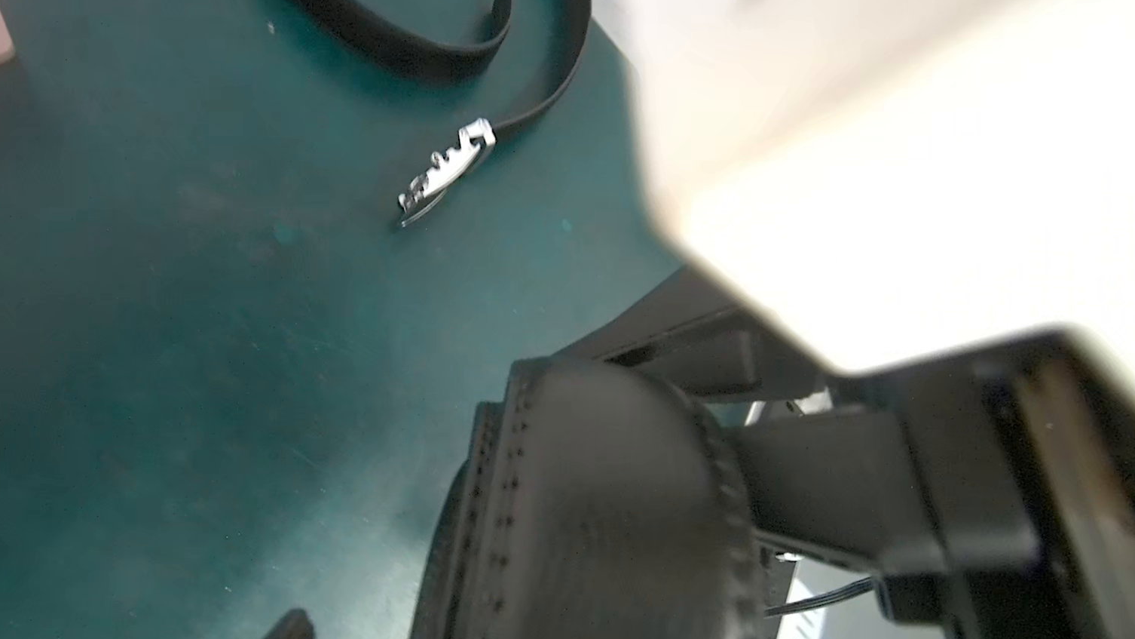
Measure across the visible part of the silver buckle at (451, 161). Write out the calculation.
True size ≈ 7.8 cm
Opposite edges: (402, 210), (490, 124)
Size in the image = √((490 − 402)² + (210 − 124)²) = 123 px
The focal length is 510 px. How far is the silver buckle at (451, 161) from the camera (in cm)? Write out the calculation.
Distance from the camera = focal length × true size / size in the image = 510 × 7.8 / 123 = 32.3 cm
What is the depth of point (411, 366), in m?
0.30
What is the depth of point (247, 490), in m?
0.25
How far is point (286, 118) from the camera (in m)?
0.31
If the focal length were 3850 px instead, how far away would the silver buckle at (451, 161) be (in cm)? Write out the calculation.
Distance from the camera = focal length × true size / size in the image = 3850 × 7.8 / 123 = 244.1 cm
